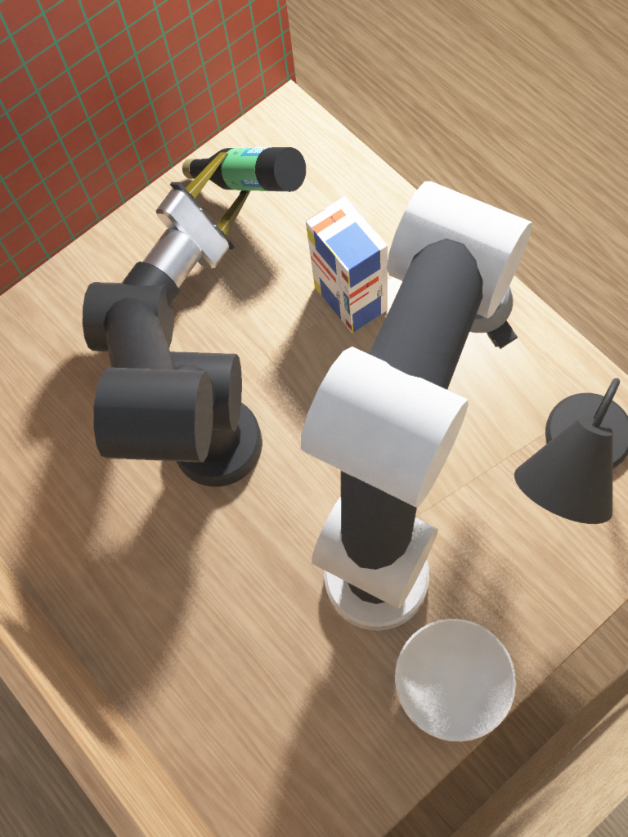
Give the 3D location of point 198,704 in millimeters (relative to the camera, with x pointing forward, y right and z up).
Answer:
(1266, -146, -362)

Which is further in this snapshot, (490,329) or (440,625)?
(440,625)

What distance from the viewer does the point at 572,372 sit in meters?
1.401

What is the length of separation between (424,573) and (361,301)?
0.382 m

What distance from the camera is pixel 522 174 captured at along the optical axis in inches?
92.30

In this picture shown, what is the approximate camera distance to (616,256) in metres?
2.246

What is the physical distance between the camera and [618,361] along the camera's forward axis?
215.0 cm

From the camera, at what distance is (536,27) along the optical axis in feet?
8.216

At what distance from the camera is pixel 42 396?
144.4cm

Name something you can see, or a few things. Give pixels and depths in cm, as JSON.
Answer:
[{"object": "bottle", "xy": [253, 169], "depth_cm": 138.8}]

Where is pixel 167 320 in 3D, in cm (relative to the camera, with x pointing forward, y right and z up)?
(138.2, -20.3, 13.6)

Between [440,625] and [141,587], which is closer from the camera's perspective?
[440,625]

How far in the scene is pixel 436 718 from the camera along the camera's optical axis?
4.031 ft

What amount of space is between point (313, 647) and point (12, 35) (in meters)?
0.835

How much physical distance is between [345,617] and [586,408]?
434mm

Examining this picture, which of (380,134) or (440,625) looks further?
(380,134)

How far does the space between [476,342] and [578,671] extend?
2.672 feet

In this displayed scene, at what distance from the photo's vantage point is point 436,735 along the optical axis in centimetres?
118.3
